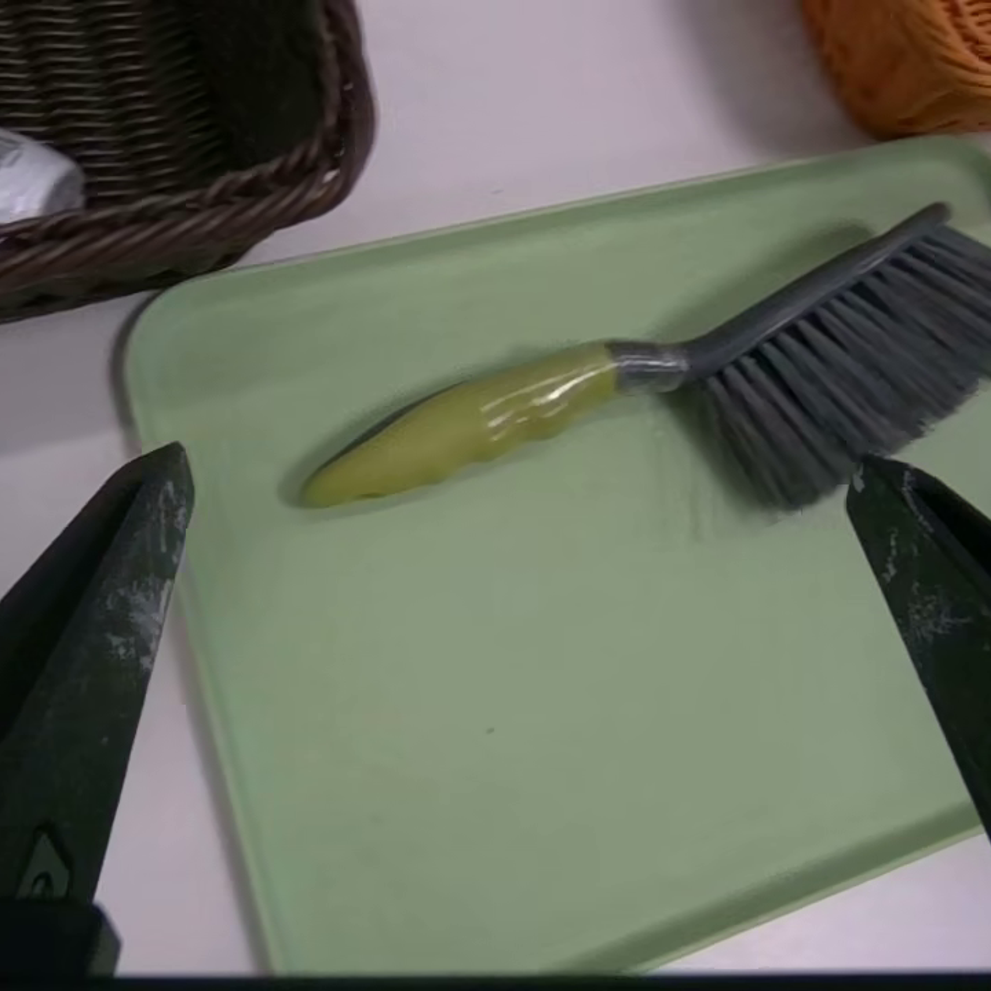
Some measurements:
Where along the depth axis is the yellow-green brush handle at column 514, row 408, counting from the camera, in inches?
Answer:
12.0 in.
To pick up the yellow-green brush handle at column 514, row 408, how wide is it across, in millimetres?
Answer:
26 mm.
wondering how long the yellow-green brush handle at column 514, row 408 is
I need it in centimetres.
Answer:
11.6 cm.
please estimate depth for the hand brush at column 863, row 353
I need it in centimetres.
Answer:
31.5 cm.
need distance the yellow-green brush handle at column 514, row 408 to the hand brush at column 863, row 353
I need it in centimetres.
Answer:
12.8 cm.
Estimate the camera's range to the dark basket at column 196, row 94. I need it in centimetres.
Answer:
33.1 cm.
